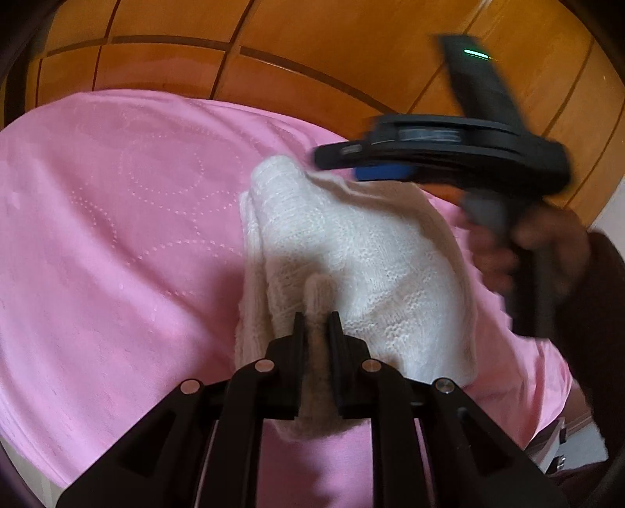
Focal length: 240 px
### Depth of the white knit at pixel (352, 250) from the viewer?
145 millimeters

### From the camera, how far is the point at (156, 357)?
110 millimeters

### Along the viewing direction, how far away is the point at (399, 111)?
381 millimeters

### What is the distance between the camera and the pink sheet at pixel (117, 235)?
142 millimeters

